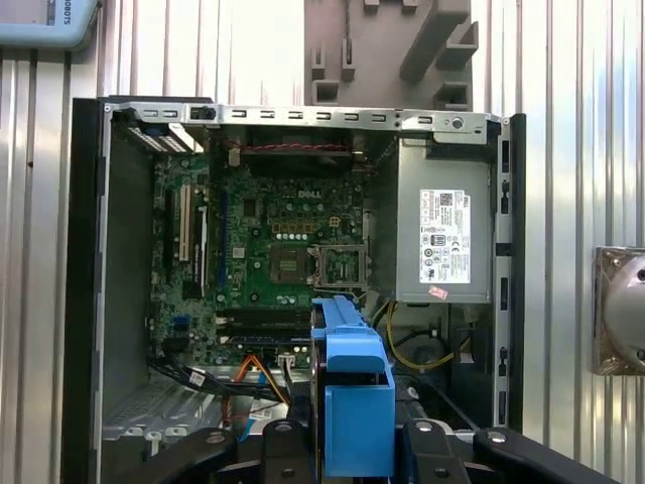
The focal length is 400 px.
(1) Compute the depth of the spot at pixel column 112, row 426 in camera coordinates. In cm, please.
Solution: 33.4 cm or so.
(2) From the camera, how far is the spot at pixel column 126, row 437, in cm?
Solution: Looks like 31.8 cm.
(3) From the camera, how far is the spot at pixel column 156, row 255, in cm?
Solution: 46.0 cm or so.
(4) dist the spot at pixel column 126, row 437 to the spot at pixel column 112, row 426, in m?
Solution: Somewhere around 0.025 m.
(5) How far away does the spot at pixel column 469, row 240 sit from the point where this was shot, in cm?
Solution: Its depth is about 33.1 cm.
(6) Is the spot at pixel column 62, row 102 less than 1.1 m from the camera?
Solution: Yes.
